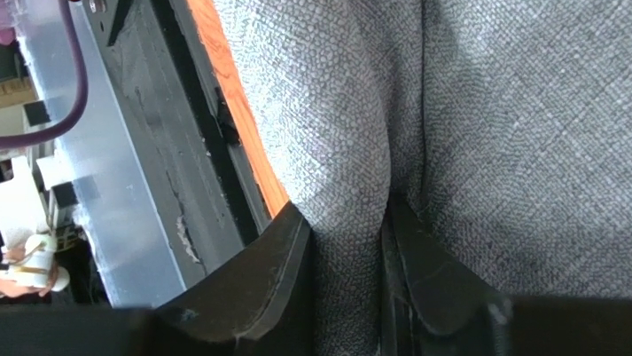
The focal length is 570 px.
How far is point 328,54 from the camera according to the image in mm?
105

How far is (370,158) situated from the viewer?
11.3 centimetres

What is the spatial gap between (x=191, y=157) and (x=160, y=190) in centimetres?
6.9

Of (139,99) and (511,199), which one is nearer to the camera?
(511,199)

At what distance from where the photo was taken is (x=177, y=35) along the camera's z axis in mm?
276

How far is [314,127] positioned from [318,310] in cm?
4.0

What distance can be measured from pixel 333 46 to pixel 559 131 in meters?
0.04

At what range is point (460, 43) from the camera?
116 millimetres

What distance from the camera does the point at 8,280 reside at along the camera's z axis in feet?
2.99

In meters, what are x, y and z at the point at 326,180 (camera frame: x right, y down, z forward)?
(0.002, 0.000, 0.113)

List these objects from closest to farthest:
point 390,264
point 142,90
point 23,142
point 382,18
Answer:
1. point 390,264
2. point 382,18
3. point 23,142
4. point 142,90

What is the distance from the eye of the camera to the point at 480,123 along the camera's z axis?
11.9 centimetres

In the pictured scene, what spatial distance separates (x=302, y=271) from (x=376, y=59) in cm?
4.8

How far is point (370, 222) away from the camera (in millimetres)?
120

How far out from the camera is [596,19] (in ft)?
0.29

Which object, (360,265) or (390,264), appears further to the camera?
(360,265)

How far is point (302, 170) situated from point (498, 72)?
4.3 centimetres

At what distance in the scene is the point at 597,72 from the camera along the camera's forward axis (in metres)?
0.09

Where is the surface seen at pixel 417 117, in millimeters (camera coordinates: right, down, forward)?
(23, -14, 129)

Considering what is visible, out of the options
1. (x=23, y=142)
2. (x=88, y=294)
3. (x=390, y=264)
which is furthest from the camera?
(x=88, y=294)

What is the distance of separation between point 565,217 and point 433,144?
0.112ft

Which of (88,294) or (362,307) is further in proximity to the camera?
(88,294)

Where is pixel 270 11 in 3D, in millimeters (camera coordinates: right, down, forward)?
(-8, -30, 103)
